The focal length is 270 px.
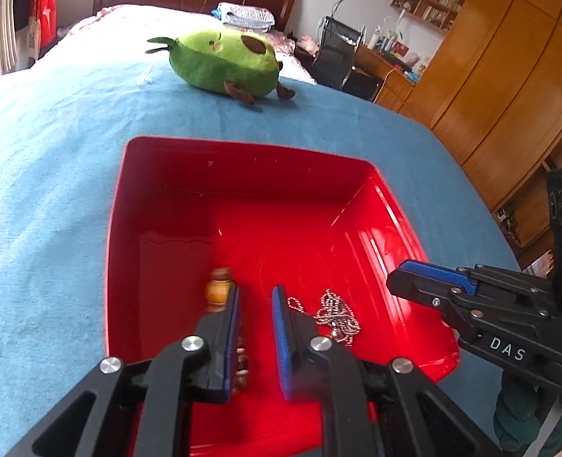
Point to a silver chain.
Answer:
(335, 318)

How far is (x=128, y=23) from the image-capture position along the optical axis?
119.4 cm

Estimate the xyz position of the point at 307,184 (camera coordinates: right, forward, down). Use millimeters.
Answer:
(25, 248, -41)

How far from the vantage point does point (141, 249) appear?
0.184 metres

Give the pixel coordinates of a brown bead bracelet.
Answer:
[218, 291]

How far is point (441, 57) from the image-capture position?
4.682 feet

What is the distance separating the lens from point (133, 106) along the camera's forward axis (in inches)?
10.90

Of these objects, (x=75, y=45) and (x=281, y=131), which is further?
(x=75, y=45)

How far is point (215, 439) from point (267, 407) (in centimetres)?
4.2

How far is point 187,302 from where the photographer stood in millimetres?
176

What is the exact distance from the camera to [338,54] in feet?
6.010

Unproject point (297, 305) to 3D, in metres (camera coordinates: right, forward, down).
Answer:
(0.014, 0.206, 0.061)

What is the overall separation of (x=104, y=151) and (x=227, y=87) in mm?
188

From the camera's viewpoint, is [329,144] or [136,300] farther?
[329,144]

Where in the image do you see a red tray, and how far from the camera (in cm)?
[255, 150], 20.6 cm

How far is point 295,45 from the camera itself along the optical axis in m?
2.138

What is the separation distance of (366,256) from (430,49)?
3.008m

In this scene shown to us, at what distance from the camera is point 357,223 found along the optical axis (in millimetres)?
269

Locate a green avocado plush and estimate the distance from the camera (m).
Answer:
[227, 63], 0.304 m

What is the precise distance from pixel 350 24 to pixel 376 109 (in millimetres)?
2510

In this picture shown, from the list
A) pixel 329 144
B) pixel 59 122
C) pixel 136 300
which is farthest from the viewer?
pixel 329 144
